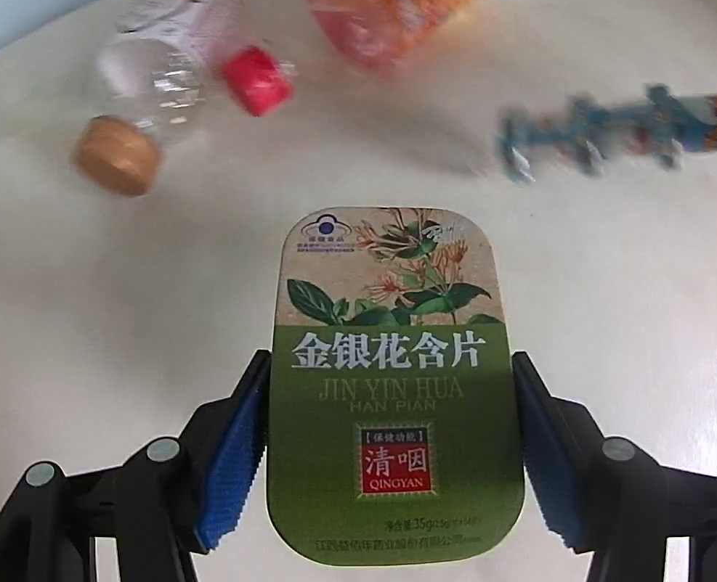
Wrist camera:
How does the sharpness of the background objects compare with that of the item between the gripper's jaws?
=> The background objects are blurrier
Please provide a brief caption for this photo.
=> Gripper holding a lozenge tin
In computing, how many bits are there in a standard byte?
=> Eight
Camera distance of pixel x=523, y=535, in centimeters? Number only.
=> 14.1
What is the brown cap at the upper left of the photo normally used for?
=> Closing a bottle
